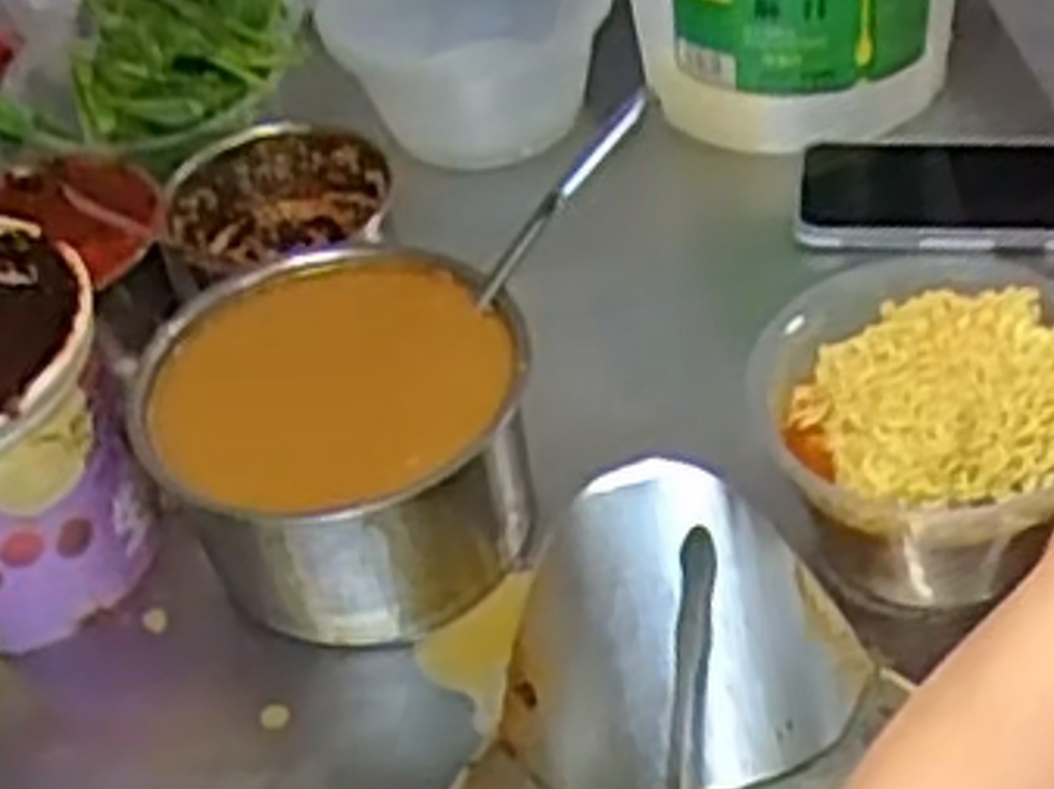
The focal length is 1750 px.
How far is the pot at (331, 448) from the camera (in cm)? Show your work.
Edges: (134, 448), (528, 448)
True size ~ 18.2 cm
Size in pixels = 528 - 134 = 394 px
Depth = focal length * true size / size in pixels = 1750 * 18.2 / 394 = 80.8 cm
